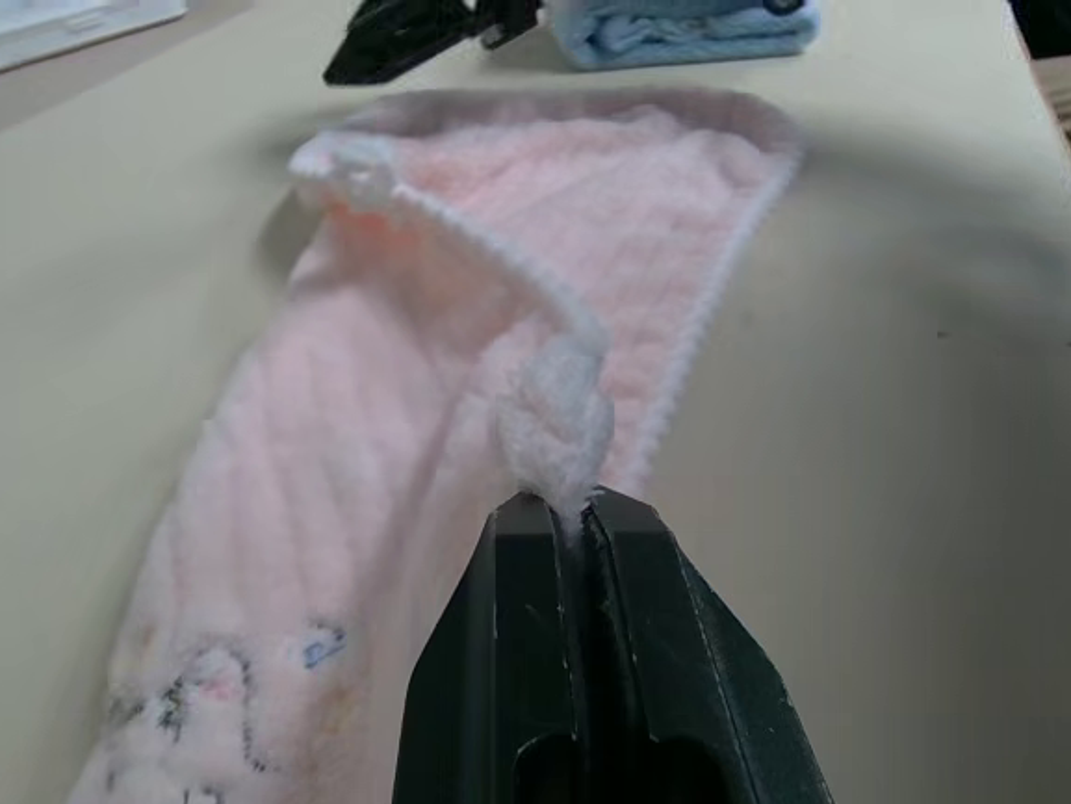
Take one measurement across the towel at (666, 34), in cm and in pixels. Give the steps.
Real span ≈ 16.0 cm
Endpoints: (554, 34), (815, 34)
Span in pixels = 815 - 554 = 261 px
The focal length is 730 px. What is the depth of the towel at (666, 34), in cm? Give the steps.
Distance from the camera = focal length × real span / span in pixels = 730 × 16.0 / 261 = 44.8 cm
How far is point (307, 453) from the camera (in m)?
0.192
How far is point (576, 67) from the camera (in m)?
0.456
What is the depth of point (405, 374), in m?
0.214
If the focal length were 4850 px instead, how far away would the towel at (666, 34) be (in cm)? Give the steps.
Distance from the camera = focal length × real span / span in pixels = 4850 × 16.0 / 261 = 297.3 cm
